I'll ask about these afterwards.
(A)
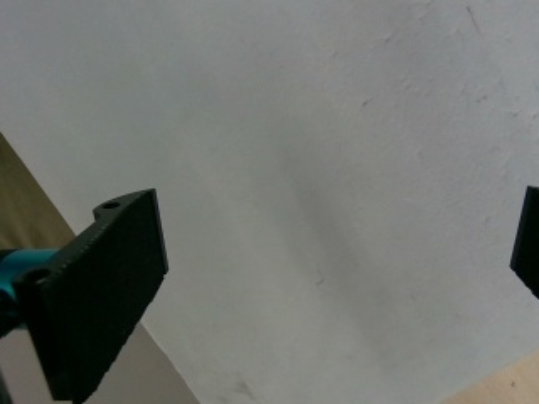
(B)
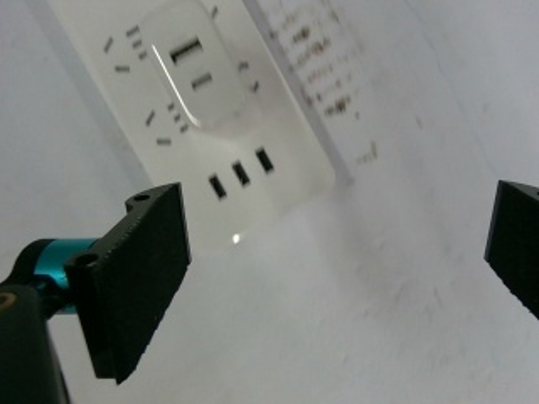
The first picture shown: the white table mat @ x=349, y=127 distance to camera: 0.187 m
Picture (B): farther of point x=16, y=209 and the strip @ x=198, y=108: Point x=16, y=209
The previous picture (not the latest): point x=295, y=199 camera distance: 0.194 m
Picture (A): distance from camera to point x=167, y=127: 0.194 m
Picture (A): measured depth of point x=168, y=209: 0.200 m
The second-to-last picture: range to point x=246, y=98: 0.189 m
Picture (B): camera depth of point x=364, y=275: 0.216 m
